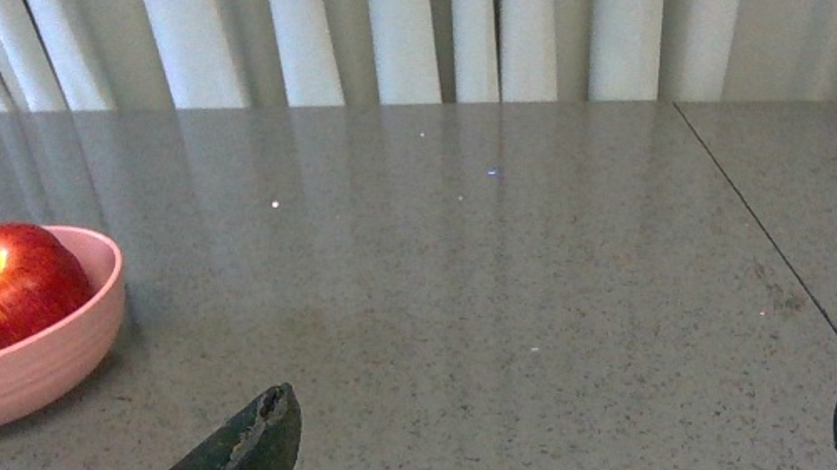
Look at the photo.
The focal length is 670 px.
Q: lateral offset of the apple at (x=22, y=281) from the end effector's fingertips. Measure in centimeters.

left 23 cm

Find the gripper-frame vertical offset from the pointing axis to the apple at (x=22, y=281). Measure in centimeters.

down 10 cm

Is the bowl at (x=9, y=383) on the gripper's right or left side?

left

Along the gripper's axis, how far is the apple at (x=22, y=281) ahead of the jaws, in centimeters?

19 cm

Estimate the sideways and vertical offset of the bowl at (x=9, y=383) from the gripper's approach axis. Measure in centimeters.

left 22 cm / down 12 cm

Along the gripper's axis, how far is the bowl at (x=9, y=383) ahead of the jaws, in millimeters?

139 mm

